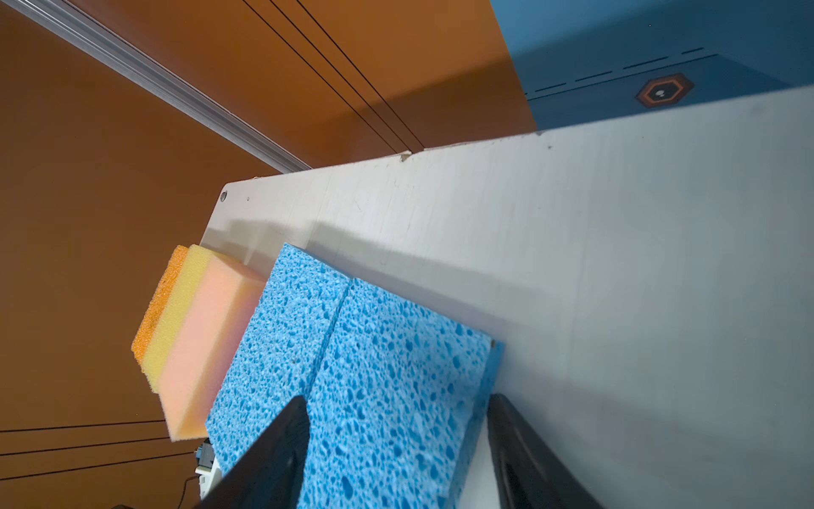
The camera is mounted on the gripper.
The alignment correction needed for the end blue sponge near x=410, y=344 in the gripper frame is 0.6 cm to the right and 0.4 cm up.
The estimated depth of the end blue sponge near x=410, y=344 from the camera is 11.3 cm.
